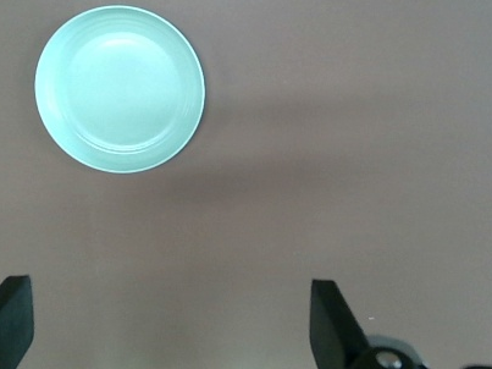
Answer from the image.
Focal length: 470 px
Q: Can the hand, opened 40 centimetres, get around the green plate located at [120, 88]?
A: Yep.
